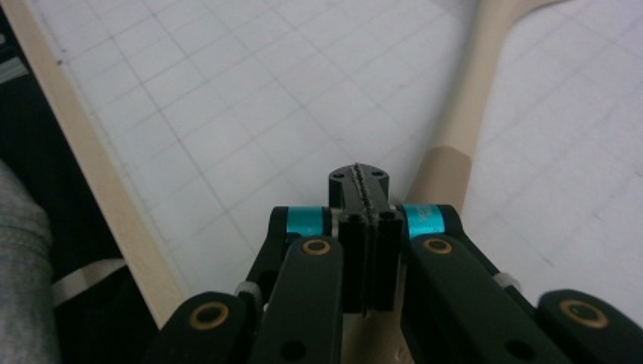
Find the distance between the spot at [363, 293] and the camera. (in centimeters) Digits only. 7.6
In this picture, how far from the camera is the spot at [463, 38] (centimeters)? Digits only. 14.4
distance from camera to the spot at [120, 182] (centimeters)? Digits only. 12.8
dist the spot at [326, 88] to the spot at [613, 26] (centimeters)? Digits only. 12.5
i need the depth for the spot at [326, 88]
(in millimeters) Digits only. 138
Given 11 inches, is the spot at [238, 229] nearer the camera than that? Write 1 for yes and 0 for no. 1
